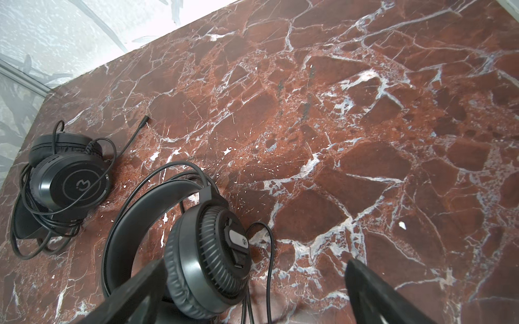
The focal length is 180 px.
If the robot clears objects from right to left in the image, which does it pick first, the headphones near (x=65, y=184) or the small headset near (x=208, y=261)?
the small headset

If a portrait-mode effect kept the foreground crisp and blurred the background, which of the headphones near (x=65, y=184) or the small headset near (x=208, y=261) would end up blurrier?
the headphones

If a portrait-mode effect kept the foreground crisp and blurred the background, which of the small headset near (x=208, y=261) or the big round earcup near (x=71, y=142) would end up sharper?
the small headset

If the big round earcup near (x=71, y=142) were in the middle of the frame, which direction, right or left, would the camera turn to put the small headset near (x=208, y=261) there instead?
right

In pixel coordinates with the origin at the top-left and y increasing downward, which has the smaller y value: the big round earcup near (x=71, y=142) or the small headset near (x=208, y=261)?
the big round earcup

